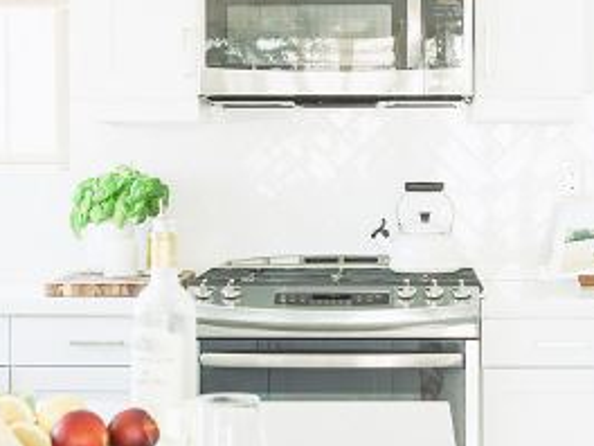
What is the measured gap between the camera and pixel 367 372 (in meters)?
3.42

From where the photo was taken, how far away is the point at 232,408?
1.25 meters

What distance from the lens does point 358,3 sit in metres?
3.74

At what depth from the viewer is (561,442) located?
11.4 ft

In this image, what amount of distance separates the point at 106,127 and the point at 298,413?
2.45 metres

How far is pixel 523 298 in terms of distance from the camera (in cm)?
349

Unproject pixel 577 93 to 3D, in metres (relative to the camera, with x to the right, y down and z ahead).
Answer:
(0.80, -0.37, 3.75)

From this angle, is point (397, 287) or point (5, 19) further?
point (5, 19)

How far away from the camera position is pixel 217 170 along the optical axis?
13.8 ft

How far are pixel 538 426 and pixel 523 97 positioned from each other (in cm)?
95

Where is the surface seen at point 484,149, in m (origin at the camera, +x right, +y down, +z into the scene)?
(0.59, -0.23, 4.13)

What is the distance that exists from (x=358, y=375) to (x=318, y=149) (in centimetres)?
99

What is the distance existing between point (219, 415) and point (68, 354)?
2410mm

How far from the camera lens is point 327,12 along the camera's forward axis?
3752 mm

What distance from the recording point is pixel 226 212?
420 cm

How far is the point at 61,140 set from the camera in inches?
171

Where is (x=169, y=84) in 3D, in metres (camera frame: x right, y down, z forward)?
(-0.36, -0.39, 3.83)

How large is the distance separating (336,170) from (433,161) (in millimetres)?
305

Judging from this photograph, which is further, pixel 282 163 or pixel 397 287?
pixel 282 163

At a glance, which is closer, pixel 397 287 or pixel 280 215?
pixel 397 287

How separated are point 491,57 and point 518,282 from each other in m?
0.69
